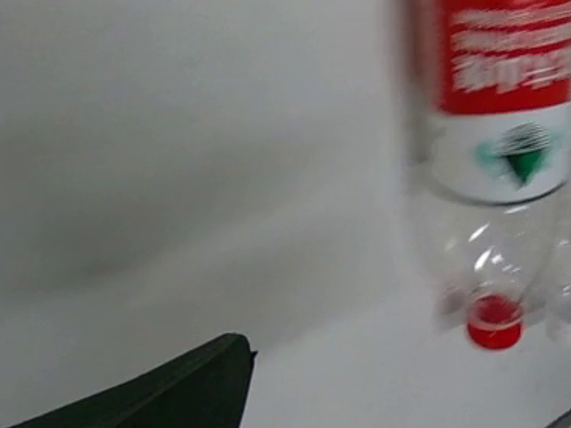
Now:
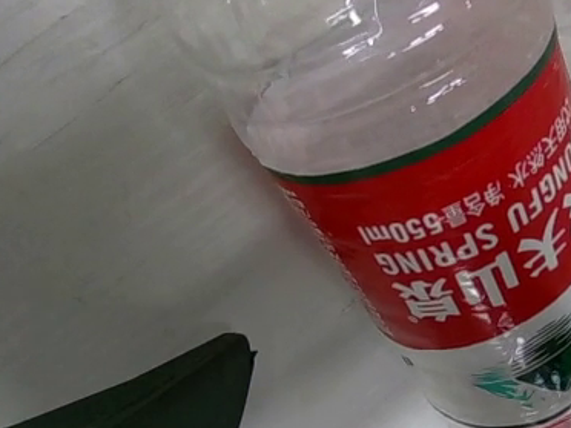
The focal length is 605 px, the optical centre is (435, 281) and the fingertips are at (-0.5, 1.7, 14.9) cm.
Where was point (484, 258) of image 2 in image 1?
[512, 55]
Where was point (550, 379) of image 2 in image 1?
[513, 169]
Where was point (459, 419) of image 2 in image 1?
[447, 188]
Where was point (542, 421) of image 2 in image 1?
[498, 204]
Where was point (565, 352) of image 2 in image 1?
[527, 154]
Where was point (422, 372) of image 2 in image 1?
[440, 140]
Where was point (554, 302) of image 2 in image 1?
[534, 110]
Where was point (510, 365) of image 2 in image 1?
[494, 143]
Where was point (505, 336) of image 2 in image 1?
[501, 117]
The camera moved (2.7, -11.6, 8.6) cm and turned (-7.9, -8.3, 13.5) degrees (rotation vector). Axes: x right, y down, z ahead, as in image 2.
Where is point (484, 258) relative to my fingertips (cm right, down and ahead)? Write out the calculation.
Same point in image 1: (512, 55)
Lens distortion: small
Without the rotation = (512, 55) rotated by (7.9, 8.3, -13.5) degrees = (540, -76)
Disparity in y = -76 − 258 = -334 px
Pixels from centre = -76 − 281 = -357 px
Depth = (focal length × move down − pixels from centre × move ahead) / disparity = (605 × (-11.6) − (-357) × 8.6) / (-334) = (-7018 − (-3070.2)) / (-334) = -3947.8 / (-334) = 11.8 cm
Right of the camera = (x − centre x) × depth / focal length = (484 − 435) × 11.8 / 605 = 1.0 cm
Down from the camera = (y − centre y) × depth / focal length = (258 − 281) × 11.8 / 605 = -0.4 cm
From the fingertips = (right, down, depth) − fingertips = (1.0, -0.4, 11.8) − (-0.5, 1.7, 14.9) = (1.5, -2.1, -3.1) cm
Is that point where the fingertips would close? no
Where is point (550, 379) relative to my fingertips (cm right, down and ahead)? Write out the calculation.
Same point in image 1: (513, 169)
Lens distortion: small
Without the rotation = (513, 169) rotated by (7.9, 8.3, -13.5) degrees = (568, 49)
Disparity in y = 49 − 379 = -330 px
Pixels from centre = 49 − 281 = -232 px
Depth = (focal length × move down − pixels from centre × move ahead) / disparity = (605 × (-11.6) − (-232) × 8.6) / (-330) = (-7018 − (-1995.2)) / (-330) = -5022.8 / (-330) = 15.2 cm
Right of the camera = (x − centre x) × depth / focal length = (550 − 435) × 15.2 / 605 = 2.9 cm
Down from the camera = (y − centre y) × depth / focal length = (379 − 281) × 15.2 / 605 = 2.5 cm
From the fingertips = (right, down, depth) − fingertips = (2.9, 2.5, 15.2) − (-0.5, 1.7, 14.9) = (3.4, 0.8, 0.3) cm
Is that point where the fingertips would close? maybe
